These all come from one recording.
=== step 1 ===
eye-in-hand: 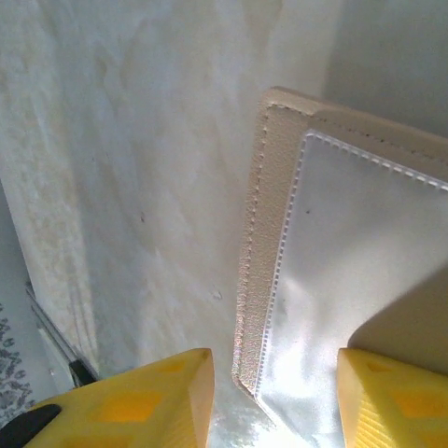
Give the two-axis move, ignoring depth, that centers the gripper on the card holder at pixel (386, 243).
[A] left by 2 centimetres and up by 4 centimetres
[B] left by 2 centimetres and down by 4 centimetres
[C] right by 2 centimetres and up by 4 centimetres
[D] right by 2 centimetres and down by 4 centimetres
C
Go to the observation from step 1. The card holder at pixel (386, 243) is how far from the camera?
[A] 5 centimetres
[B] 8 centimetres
B
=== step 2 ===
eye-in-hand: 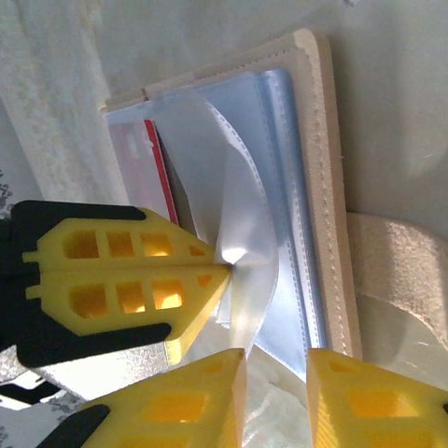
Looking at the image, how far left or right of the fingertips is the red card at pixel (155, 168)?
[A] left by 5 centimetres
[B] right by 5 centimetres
A
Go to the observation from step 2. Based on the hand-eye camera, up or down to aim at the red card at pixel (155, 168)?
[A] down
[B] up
B
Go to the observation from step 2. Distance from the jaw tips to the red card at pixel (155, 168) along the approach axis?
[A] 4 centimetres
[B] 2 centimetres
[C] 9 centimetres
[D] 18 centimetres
C
